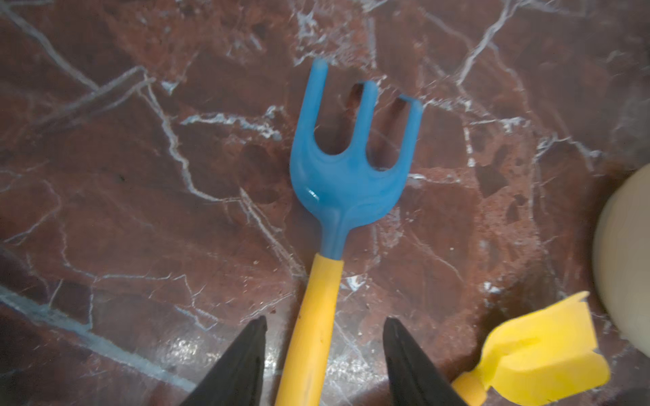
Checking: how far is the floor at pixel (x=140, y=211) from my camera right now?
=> The floor at pixel (x=140, y=211) has a depth from the camera of 0.125 m.
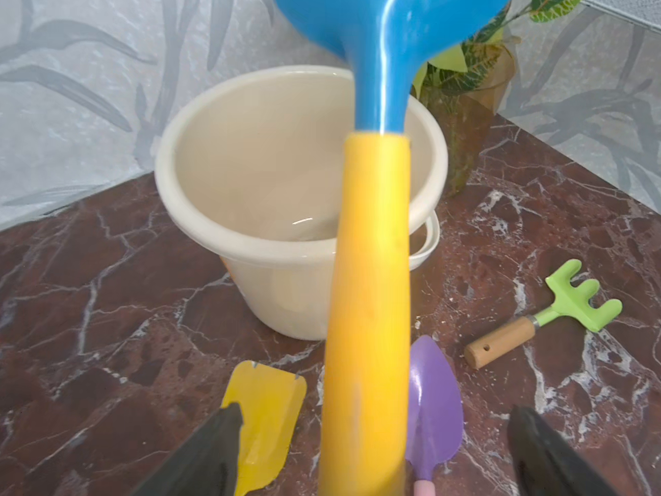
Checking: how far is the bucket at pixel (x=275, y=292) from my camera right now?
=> The bucket at pixel (x=275, y=292) has a depth from the camera of 0.268 m.
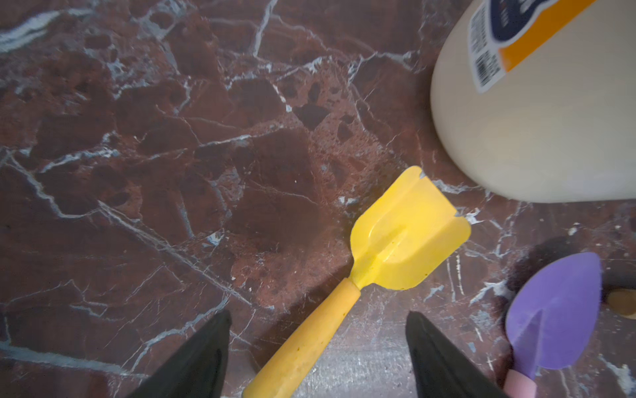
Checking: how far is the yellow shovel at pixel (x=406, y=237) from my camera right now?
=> The yellow shovel at pixel (x=406, y=237) has a depth from the camera of 0.188 m.
